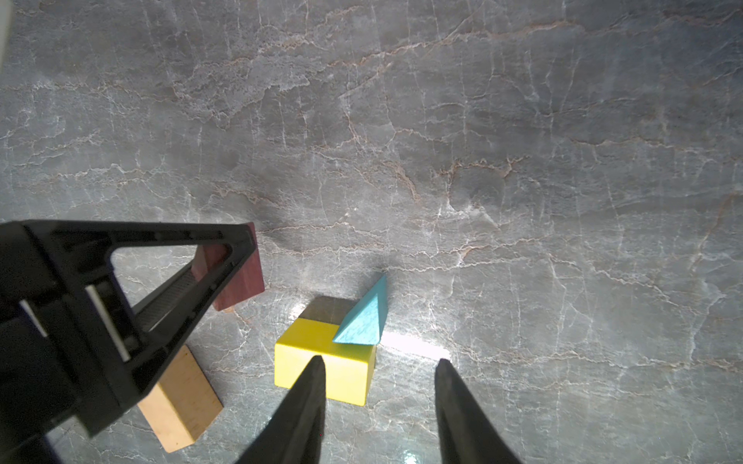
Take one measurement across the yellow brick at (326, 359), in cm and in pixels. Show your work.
Physical size: about 6.2 cm
Edge pixels: (275, 347), (372, 371)
Size in pixels = sqrt((372 - 275)^2 + (371 - 347)^2) = 100 px
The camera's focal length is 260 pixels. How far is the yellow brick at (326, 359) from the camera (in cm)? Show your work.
Depth = focal length * physical size / size in pixels = 260 * 6.2 / 100 = 16.1 cm
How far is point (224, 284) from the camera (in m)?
0.135
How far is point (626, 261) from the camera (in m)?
0.147
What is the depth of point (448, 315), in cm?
17.0
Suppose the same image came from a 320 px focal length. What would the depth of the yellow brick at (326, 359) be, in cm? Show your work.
Depth = focal length * physical size / size in pixels = 320 * 6.2 / 100 = 19.8 cm
